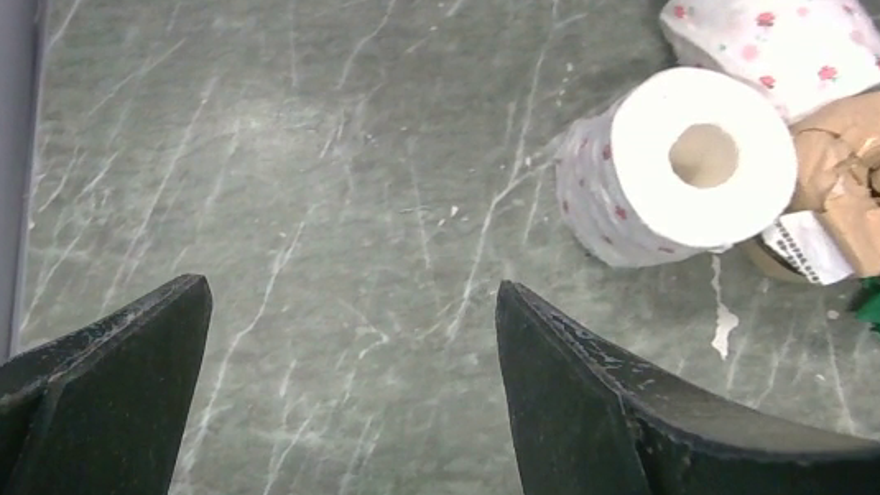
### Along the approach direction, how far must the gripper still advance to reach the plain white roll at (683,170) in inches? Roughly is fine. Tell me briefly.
That'd be 7 in.

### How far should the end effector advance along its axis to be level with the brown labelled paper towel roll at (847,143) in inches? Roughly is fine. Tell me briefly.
Something like 7 in.

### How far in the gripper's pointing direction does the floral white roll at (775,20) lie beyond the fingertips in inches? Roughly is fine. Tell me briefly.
11 in in the pointing direction.

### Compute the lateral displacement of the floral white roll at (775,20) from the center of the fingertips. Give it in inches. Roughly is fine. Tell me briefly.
From here, 10 in right.

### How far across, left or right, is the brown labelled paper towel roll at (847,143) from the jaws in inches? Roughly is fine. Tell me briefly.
Roughly 10 in right.

